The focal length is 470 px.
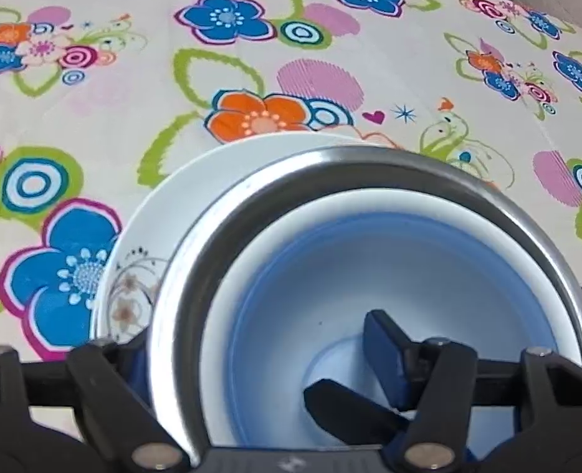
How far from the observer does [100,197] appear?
0.736 feet

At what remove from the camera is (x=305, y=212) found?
0.13 m

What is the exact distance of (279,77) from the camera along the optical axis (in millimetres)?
309

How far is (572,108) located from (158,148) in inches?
15.94

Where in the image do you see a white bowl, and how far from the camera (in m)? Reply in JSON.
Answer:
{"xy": [344, 205], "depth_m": 0.136}

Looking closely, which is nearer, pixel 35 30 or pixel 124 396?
pixel 124 396

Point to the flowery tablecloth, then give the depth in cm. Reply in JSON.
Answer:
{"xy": [108, 56], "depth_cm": 28.3}

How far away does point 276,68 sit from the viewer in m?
0.31

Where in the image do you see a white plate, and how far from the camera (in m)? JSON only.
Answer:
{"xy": [151, 230], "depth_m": 0.166}

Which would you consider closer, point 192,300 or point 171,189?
point 192,300

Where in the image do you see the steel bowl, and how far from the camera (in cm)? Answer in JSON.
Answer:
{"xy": [407, 162], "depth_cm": 14.4}

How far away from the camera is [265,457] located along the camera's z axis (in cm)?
6.3

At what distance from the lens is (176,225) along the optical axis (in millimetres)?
170

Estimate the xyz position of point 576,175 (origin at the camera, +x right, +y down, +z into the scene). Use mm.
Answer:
(242, -49, 339)

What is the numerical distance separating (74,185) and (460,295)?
19.2 cm

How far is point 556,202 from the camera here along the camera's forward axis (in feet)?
1.02

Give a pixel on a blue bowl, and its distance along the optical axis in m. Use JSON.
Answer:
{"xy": [376, 255], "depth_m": 0.148}

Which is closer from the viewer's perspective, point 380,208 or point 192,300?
point 192,300

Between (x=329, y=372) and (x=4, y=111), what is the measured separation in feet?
0.78

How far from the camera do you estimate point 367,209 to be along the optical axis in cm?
13.8

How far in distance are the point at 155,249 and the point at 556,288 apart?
14.1 cm

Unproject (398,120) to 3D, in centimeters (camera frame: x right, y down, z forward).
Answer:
(7.6, -8.1, 31.3)
